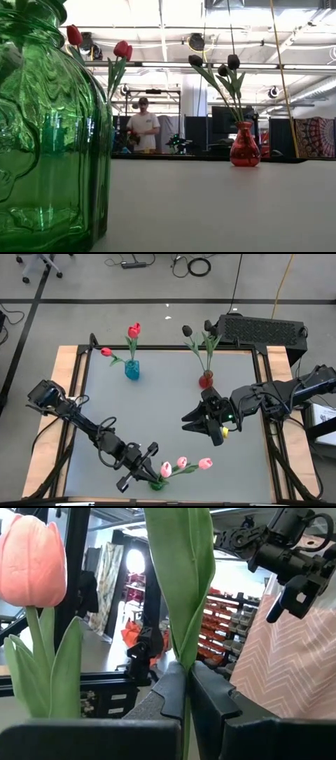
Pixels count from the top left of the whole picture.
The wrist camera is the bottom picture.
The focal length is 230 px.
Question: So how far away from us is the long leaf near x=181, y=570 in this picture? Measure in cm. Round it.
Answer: around 10cm

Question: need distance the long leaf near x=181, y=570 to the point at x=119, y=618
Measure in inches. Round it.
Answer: around 171in

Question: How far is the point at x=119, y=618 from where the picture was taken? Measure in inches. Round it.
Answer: around 171in

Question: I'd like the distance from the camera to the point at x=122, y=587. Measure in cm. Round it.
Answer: around 449cm

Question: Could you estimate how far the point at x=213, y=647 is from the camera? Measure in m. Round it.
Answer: around 3.83m

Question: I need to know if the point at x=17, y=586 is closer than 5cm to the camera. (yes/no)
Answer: no

